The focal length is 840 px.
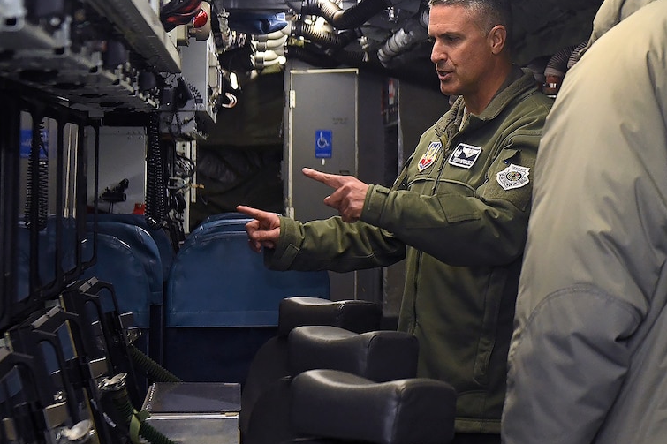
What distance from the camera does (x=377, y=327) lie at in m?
3.26

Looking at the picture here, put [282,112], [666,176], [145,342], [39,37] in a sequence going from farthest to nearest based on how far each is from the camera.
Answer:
1. [282,112]
2. [145,342]
3. [666,176]
4. [39,37]

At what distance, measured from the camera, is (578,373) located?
1.46m

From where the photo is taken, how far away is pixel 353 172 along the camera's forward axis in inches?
396

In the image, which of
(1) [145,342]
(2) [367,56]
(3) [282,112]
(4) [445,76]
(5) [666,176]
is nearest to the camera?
(5) [666,176]

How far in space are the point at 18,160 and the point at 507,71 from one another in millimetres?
1536

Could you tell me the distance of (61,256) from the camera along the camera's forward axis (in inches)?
98.1

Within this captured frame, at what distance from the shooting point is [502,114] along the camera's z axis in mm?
2576

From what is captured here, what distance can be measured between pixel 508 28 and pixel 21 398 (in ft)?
6.02

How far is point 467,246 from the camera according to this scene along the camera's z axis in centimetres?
234

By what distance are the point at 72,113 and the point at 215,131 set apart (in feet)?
28.1

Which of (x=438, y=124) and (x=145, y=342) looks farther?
(x=145, y=342)

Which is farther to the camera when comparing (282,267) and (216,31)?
(216,31)

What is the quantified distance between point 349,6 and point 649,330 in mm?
6069

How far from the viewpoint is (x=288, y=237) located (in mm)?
2781

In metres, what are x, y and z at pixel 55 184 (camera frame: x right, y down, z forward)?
(-0.84, -0.11, 2.55)

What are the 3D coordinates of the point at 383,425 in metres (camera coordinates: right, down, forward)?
(0.10, 0.40, 1.71)

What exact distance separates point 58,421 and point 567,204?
1230mm

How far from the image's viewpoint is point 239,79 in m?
11.0

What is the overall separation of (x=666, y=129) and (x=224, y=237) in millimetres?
2506

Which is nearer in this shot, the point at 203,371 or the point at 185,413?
the point at 185,413

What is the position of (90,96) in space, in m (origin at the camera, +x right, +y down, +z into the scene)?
(-0.70, -0.36, 2.42)

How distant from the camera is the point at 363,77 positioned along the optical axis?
10118mm
